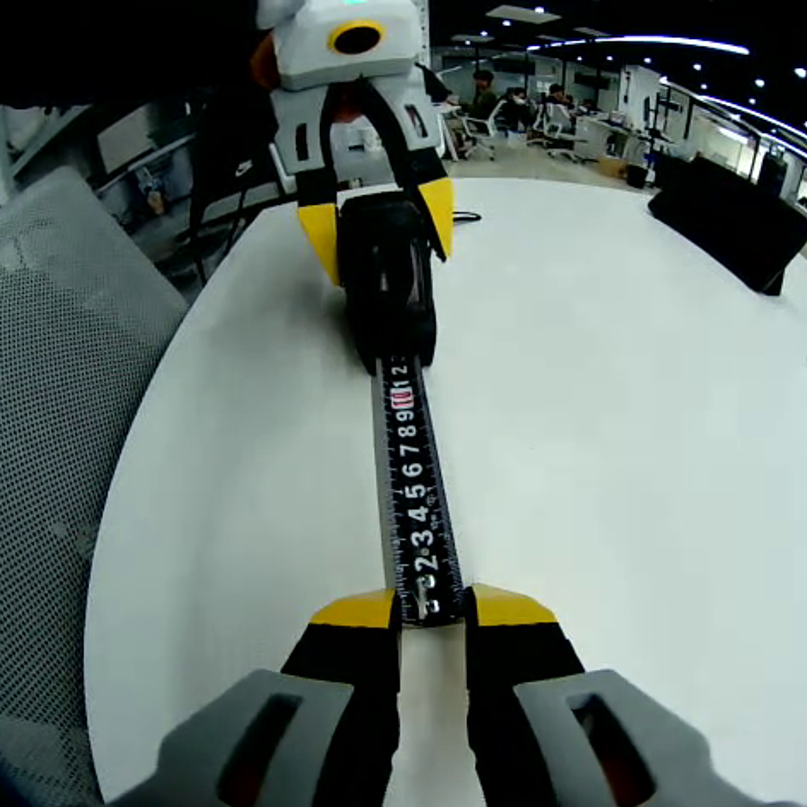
the tape measure, width
Report lengths in m. A rough figure will do.
approximately 0.02 m
